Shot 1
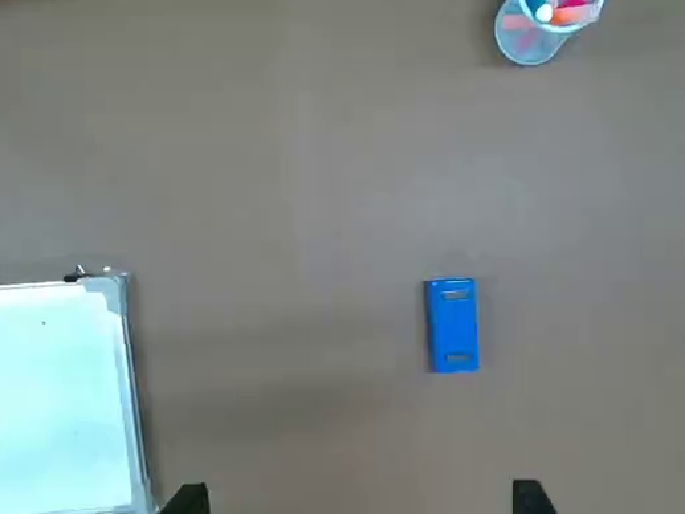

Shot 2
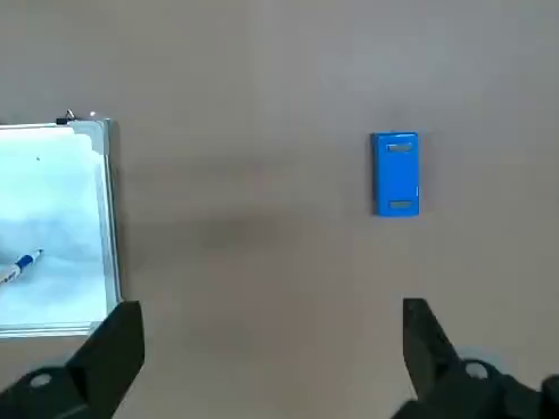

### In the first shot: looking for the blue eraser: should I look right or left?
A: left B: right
B: right

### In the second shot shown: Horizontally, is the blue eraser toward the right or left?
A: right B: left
A: right

